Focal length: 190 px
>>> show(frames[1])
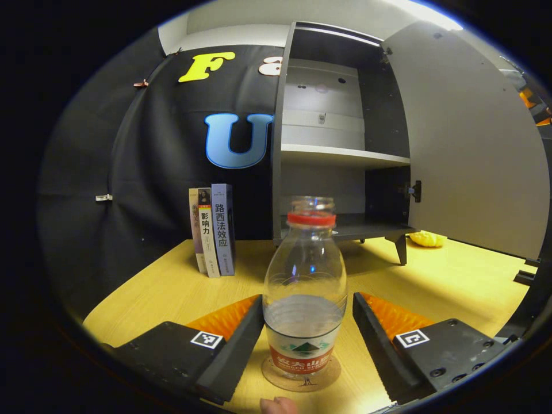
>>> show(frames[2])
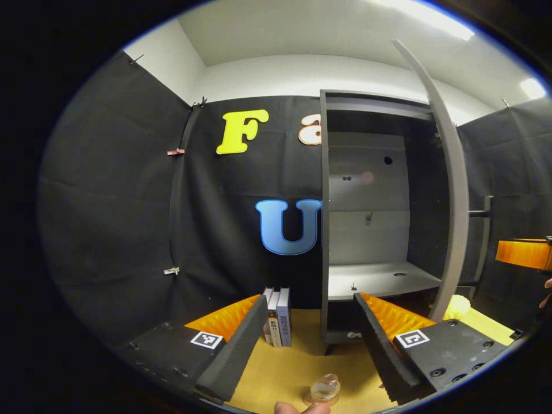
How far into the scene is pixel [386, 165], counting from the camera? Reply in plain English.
Somewhere near 63.3 cm.
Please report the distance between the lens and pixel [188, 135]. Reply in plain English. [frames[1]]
The camera is 72.6 cm from pixel [188, 135].
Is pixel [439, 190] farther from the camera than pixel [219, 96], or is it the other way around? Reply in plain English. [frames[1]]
That would be pixel [219, 96].
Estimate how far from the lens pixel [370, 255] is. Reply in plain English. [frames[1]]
53.1 cm.
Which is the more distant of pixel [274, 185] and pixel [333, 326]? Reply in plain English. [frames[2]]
That's pixel [274, 185].
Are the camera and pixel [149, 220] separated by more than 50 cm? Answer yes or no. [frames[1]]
Yes
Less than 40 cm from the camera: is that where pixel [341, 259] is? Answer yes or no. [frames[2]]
No
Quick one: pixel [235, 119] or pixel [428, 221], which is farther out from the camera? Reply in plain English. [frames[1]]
Pixel [235, 119] is further away.
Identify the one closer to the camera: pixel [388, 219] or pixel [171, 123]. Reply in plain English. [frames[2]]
Pixel [388, 219], I think.
